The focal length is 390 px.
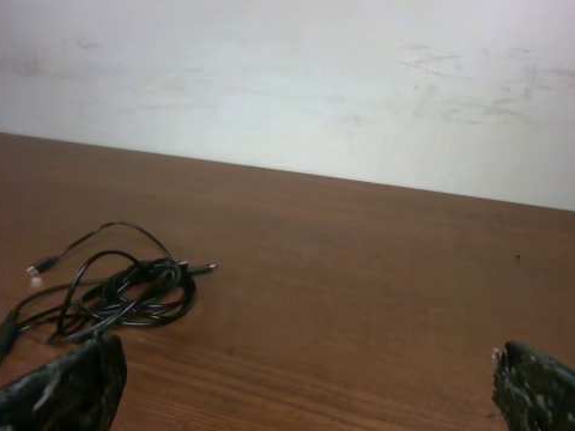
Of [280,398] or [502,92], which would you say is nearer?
[280,398]

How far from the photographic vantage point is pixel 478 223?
513mm

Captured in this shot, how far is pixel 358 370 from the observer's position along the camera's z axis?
0.993ft

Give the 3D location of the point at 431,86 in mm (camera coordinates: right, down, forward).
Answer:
(203, -181, 532)

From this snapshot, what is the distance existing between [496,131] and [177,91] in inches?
19.54

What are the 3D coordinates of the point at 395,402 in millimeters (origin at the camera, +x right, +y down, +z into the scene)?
(79, 137, 277)

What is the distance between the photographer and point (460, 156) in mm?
565

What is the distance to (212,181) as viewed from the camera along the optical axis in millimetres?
613

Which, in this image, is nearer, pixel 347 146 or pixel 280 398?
pixel 280 398

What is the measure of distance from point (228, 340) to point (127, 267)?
0.154 meters

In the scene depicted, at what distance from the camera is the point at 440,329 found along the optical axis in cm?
34.0

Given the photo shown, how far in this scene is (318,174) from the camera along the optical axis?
64.4 centimetres

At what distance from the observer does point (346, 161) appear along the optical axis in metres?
0.619

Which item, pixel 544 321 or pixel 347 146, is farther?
pixel 347 146

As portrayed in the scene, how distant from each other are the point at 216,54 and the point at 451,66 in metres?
0.344

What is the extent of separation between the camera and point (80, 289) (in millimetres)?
385

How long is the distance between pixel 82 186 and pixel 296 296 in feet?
1.285
